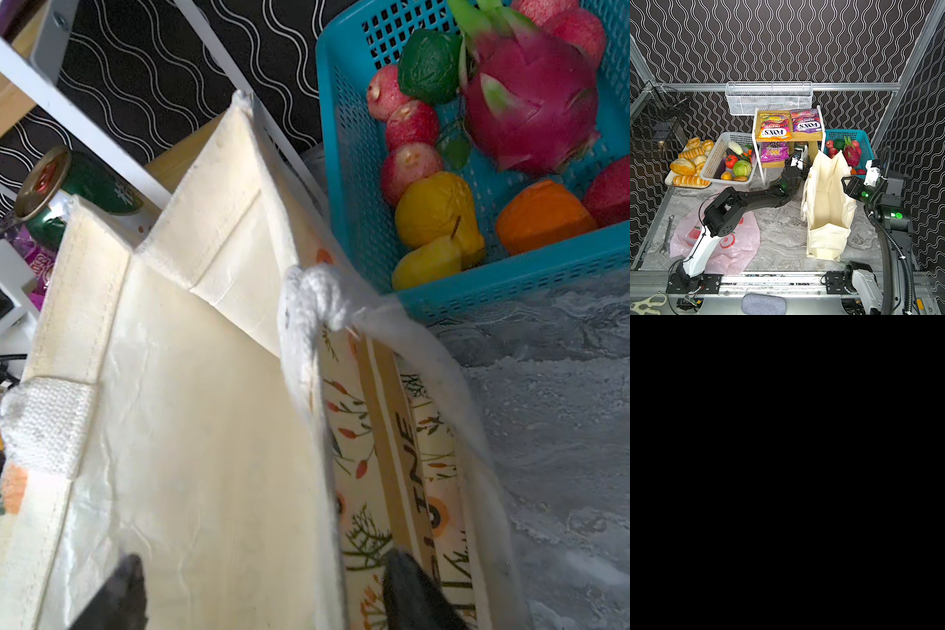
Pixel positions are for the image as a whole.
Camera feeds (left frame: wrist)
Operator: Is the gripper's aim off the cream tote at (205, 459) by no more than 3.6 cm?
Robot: No
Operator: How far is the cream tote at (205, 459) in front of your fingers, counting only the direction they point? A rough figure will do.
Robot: 12 cm.
